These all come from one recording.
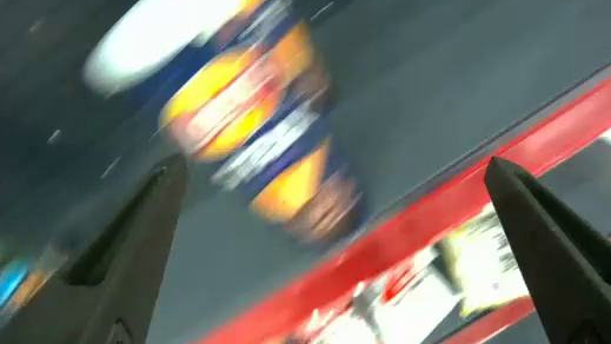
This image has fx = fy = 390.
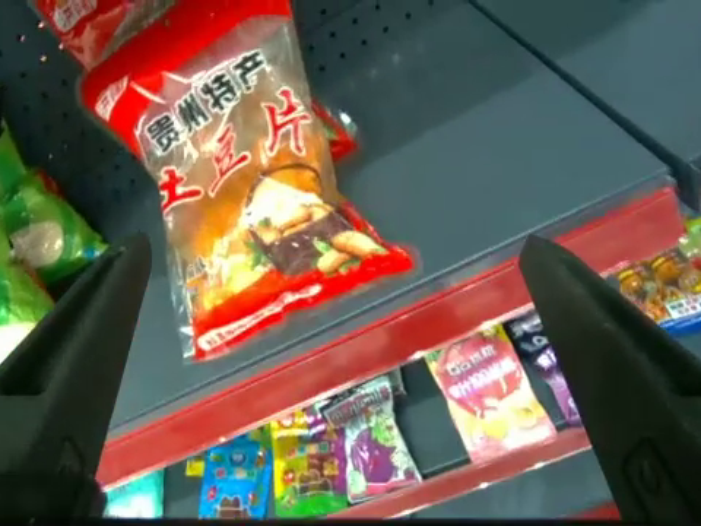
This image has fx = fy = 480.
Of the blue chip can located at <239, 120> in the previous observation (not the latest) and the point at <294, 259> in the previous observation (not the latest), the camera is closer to the blue chip can located at <239, 120> in the previous observation (not the latest).
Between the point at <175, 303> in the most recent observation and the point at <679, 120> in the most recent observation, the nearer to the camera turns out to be the point at <679, 120> in the most recent observation.
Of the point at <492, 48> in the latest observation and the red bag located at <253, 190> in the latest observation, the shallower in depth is the red bag located at <253, 190> in the latest observation.
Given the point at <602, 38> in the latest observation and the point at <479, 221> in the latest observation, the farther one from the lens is the point at <602, 38> in the latest observation.
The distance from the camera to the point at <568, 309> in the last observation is 0.109 m.
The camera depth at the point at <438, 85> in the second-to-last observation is 0.349 m.
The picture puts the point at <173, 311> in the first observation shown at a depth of 0.352 m.
